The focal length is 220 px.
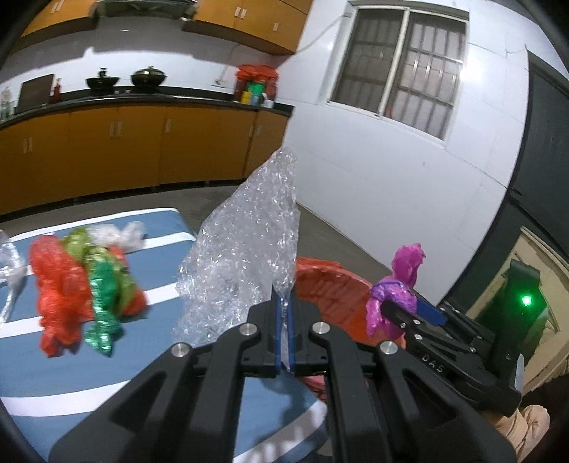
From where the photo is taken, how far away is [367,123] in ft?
4.584

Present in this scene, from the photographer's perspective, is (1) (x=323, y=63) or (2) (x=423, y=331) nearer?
(2) (x=423, y=331)

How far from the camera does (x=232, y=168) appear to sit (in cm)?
188.4

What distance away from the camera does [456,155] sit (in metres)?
0.983

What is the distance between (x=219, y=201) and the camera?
65.90 inches

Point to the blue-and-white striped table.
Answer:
[106, 370]

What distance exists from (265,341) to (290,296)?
0.028m

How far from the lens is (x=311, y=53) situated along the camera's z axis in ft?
5.155

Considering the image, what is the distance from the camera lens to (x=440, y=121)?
114.5cm

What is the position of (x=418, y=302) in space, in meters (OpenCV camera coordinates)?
(0.145, 0.075, 0.194)

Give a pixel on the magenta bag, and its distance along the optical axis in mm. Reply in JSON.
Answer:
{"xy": [398, 289], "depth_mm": 188}

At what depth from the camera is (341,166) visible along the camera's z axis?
163.9cm

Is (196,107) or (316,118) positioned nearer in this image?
(196,107)

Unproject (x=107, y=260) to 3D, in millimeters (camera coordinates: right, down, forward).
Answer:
(-232, 36, 217)

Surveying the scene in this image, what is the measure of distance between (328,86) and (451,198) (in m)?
1.410

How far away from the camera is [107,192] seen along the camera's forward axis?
129.5 centimetres

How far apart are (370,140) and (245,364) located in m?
1.665

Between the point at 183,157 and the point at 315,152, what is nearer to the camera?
the point at 183,157

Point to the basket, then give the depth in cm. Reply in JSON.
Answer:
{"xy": [330, 285], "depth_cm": 46.1}

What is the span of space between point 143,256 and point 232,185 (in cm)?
177.2
